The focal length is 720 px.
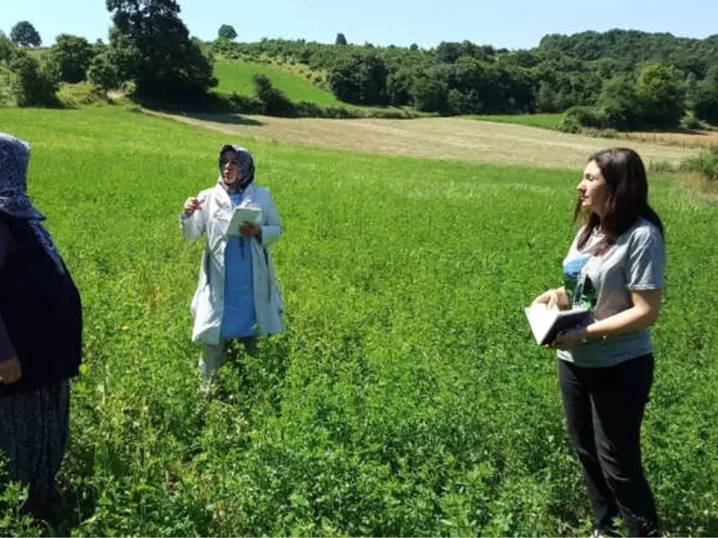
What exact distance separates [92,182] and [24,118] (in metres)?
21.8

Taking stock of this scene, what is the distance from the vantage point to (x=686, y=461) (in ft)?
13.2

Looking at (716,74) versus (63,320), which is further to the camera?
(716,74)

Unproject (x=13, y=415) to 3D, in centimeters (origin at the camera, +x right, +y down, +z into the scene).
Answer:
(-181, 77, 366)

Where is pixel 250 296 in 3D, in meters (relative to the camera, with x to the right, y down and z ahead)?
(-0.84, 0.21, 5.48)

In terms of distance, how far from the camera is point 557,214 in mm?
17108

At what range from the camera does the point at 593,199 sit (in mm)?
3589

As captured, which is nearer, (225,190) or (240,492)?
(240,492)

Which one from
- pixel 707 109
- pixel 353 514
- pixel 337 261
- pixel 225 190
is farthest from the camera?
pixel 707 109

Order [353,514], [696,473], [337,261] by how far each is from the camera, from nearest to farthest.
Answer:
[353,514]
[696,473]
[337,261]

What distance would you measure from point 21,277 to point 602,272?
113 inches

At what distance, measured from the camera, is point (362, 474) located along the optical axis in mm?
3243

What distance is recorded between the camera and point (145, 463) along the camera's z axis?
3.93 m

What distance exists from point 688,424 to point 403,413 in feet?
5.72

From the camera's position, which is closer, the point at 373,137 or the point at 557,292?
the point at 557,292

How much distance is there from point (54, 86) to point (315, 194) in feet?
118

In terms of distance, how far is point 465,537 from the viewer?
2.70 m

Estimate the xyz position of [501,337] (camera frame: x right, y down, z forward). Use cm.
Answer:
(130, 63, 665)

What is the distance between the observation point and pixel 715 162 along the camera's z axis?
35.0 meters

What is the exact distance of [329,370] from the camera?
5504 mm

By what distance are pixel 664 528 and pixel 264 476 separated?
2296 mm

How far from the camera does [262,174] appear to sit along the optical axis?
22716mm

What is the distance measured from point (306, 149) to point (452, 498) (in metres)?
36.7
